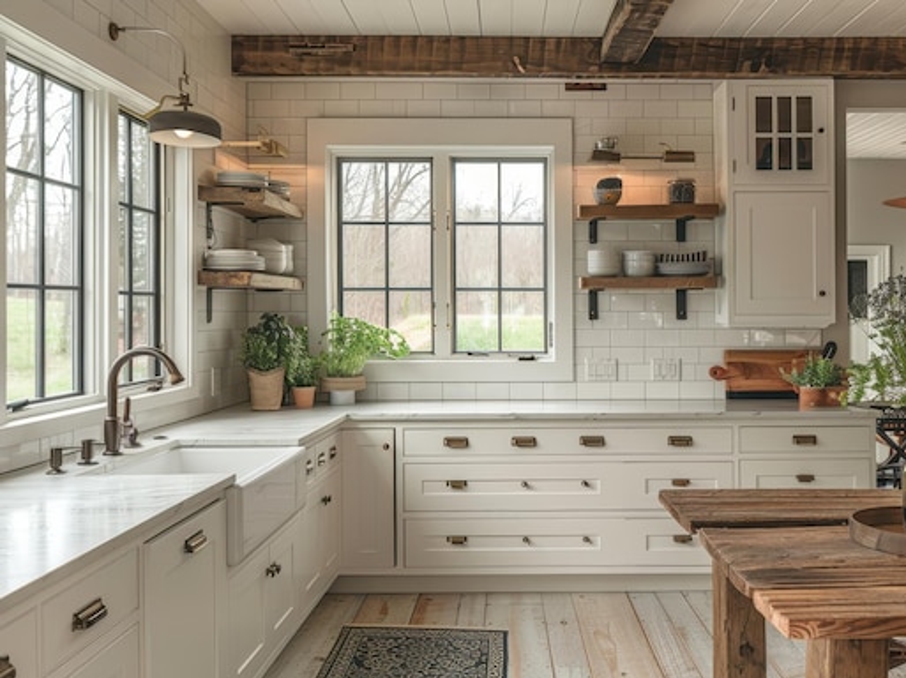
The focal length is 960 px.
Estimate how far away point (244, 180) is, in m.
4.48
